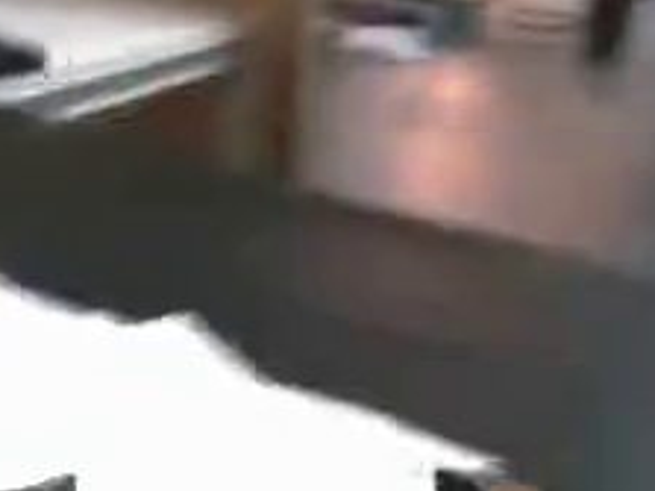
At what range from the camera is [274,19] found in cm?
136.5

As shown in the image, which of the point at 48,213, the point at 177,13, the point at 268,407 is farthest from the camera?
the point at 177,13

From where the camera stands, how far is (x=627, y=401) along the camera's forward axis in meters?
0.47

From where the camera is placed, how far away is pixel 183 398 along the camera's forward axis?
0.42 metres

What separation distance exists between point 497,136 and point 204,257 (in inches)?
132.54

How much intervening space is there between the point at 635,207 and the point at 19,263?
301.7cm

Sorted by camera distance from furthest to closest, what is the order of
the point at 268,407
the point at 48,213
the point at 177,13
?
the point at 177,13 → the point at 48,213 → the point at 268,407

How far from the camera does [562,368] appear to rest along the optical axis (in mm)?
489

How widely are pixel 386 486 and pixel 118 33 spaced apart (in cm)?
93.3

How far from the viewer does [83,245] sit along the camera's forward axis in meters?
0.57

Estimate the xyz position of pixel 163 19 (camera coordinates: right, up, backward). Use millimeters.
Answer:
(-231, 313, -1317)

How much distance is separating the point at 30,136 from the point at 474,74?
4.05 m

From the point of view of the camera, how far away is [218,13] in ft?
4.43

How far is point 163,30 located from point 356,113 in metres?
2.76

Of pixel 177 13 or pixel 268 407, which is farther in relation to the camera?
pixel 177 13

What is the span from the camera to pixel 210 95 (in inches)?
52.53

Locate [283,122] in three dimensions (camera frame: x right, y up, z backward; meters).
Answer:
(-0.063, 0.165, -1.298)

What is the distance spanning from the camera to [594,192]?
3.39 m

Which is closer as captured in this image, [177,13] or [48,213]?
[48,213]

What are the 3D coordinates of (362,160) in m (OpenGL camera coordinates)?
(0.113, 0.301, -3.453)

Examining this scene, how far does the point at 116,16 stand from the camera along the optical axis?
4.271 feet

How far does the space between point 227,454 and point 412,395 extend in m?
0.10
